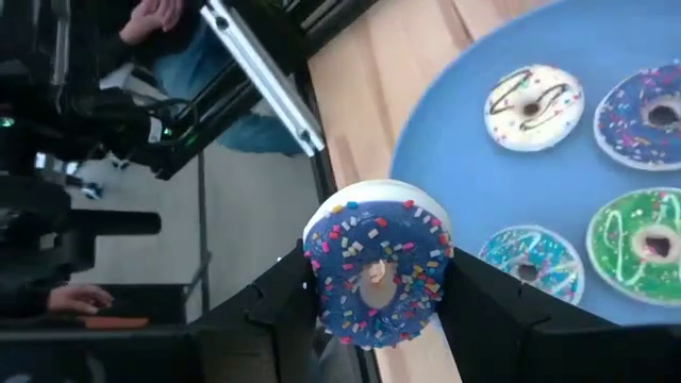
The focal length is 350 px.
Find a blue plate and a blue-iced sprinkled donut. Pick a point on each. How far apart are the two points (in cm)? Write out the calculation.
Blue plate: pixel (500, 187), depth ≈ 20.3 cm
Blue-iced sprinkled donut: pixel (636, 123), depth ≈ 15.8 cm
Gap across the image ≈ 5.1 cm
Depth gap = 20.3 - 15.8 = 4.5 cm
Straight-line distance = sqrt(gap across the image^2 + depth gap^2) = sqrt(5.1^2 + 4.5^2) = 6.8 cm
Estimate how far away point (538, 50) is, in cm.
19.6
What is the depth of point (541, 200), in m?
0.189
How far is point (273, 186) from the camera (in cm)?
154.1
